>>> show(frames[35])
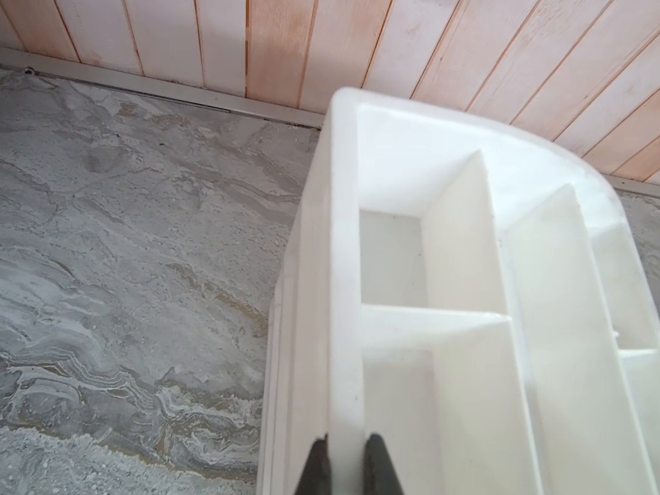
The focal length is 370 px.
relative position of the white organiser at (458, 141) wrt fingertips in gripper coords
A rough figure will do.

right 49 millimeters; up 50 millimeters; forward 103 millimeters

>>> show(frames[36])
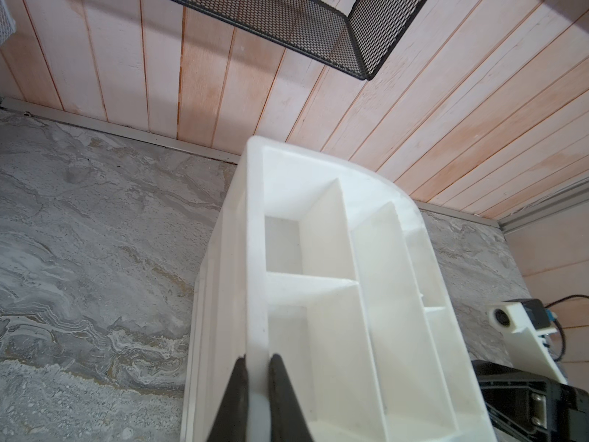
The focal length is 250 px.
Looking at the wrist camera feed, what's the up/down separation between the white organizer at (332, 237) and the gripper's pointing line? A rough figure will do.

up 1 millimeter

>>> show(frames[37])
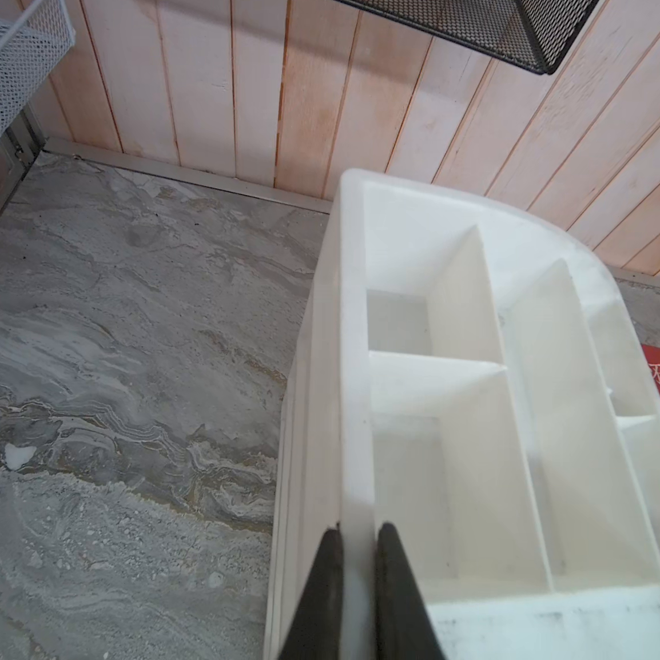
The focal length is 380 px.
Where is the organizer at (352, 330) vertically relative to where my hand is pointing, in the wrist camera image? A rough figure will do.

up 38 millimeters

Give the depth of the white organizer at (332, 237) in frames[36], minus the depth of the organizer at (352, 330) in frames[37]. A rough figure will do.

70 millimeters

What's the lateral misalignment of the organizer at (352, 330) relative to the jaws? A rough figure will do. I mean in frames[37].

left 2 millimeters

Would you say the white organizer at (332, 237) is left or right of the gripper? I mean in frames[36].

right

